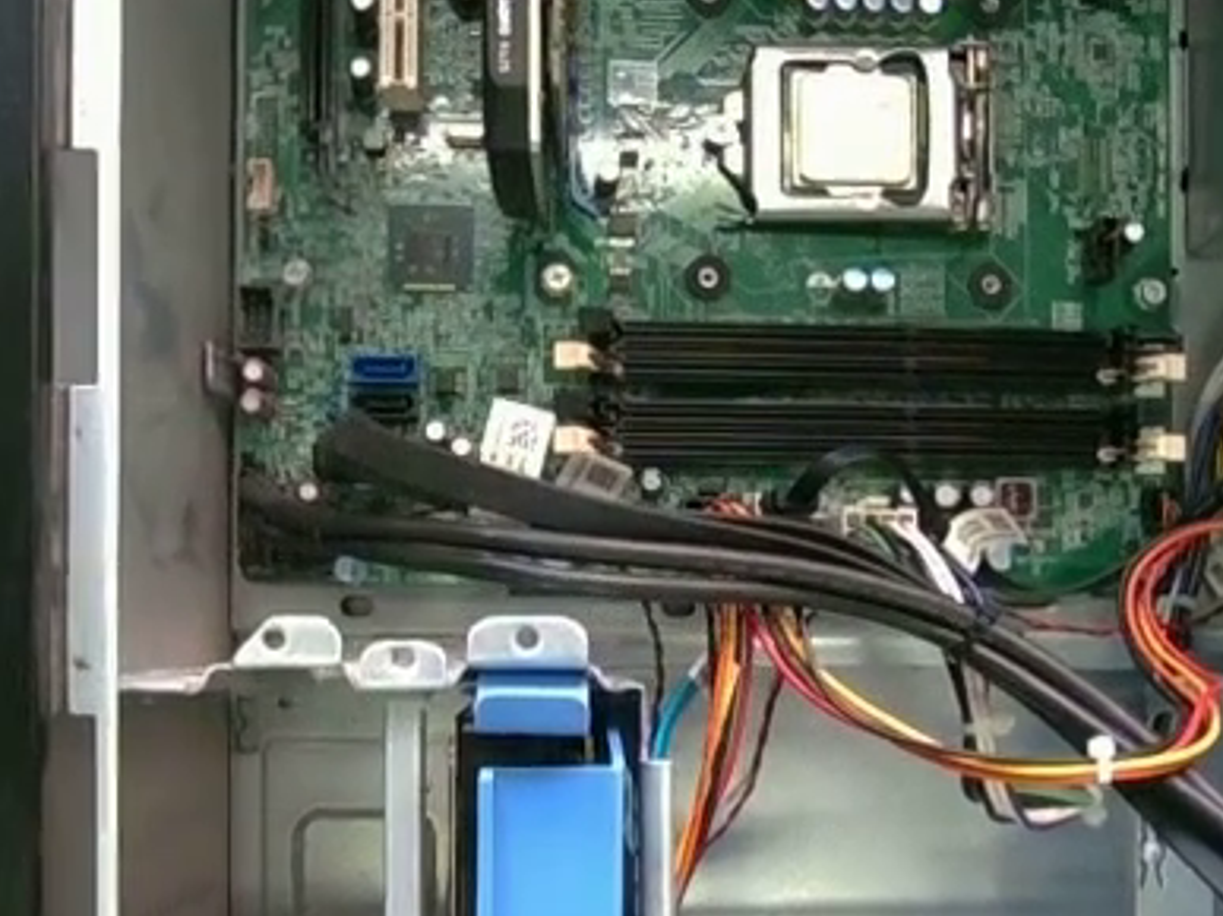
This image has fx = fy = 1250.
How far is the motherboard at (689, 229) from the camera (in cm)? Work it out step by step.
Physical size: about 24.5 cm
Edges: (238, 229), (1170, 229)
Apparent size = 1170 - 238 = 932 px
Depth = focal length * physical size / apparent size = 1250 * 24.5 / 932 = 32.9 cm
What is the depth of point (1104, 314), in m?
0.331
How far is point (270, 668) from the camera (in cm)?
17.9
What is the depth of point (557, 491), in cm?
25.2
